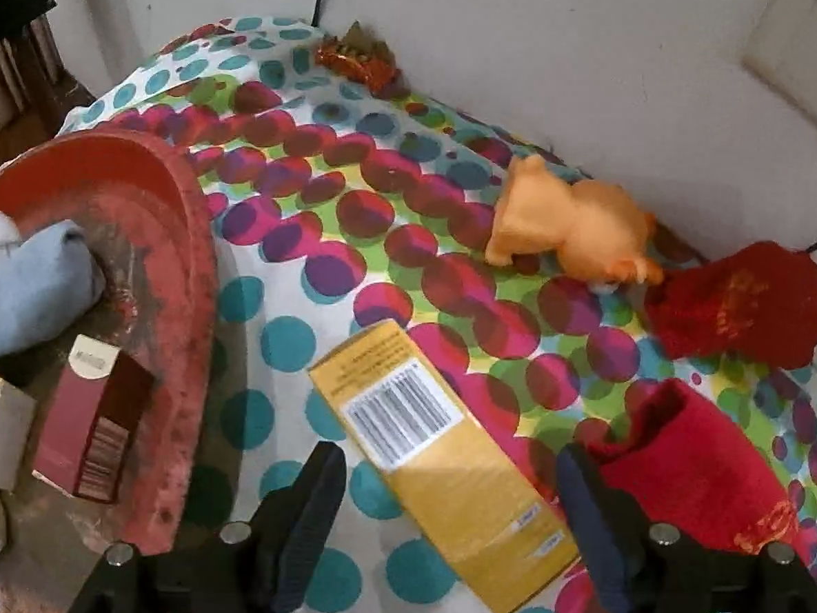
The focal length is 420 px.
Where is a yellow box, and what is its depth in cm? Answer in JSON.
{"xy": [443, 466], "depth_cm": 10.6}
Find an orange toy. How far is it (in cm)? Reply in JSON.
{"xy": [574, 225], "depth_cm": 16.8}
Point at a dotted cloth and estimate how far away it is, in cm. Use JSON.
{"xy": [291, 342], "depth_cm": 17.0}
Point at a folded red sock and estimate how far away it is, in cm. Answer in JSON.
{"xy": [684, 466], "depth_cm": 11.1}
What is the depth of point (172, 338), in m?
0.162
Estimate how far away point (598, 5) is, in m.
0.154
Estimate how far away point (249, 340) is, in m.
0.168
